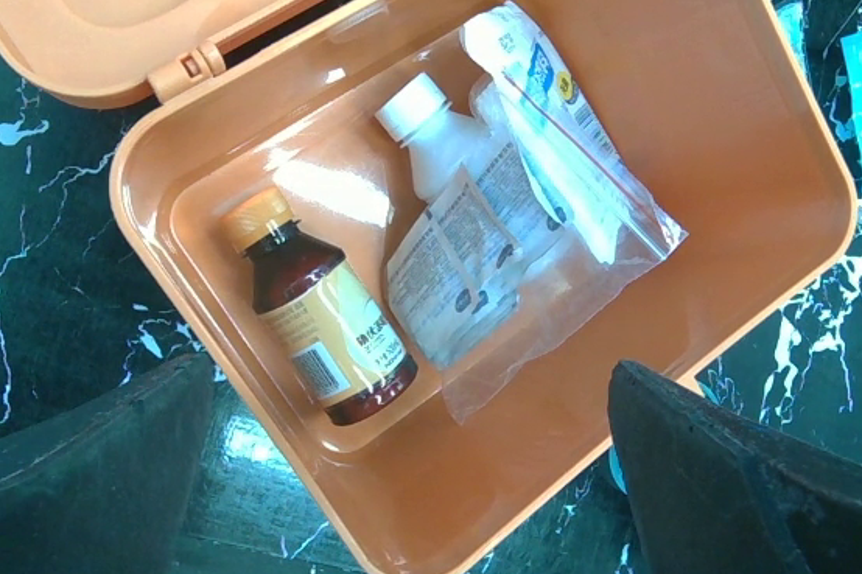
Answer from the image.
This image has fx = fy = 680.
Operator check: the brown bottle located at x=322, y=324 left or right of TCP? Confirmed: left.
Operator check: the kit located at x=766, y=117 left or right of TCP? Confirmed: right.
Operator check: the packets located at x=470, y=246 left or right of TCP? Confirmed: right.
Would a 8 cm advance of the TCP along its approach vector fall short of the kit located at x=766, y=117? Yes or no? yes
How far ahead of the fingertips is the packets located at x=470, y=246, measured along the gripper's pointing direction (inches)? About 4.3 in along the axis.
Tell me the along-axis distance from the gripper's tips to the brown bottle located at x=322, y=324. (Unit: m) 0.077 m from the fingertips.
